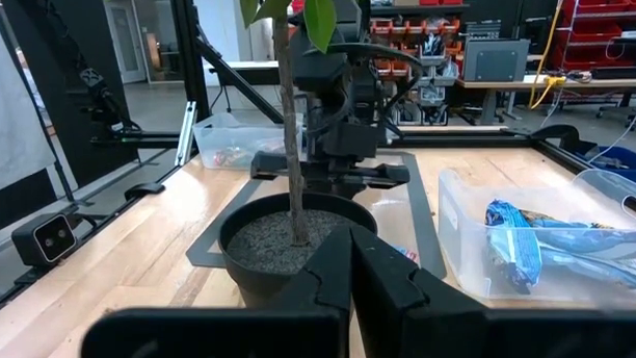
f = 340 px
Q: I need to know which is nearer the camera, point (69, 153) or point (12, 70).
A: point (12, 70)
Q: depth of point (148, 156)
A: ~3.15 metres
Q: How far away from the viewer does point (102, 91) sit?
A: ~0.72 metres
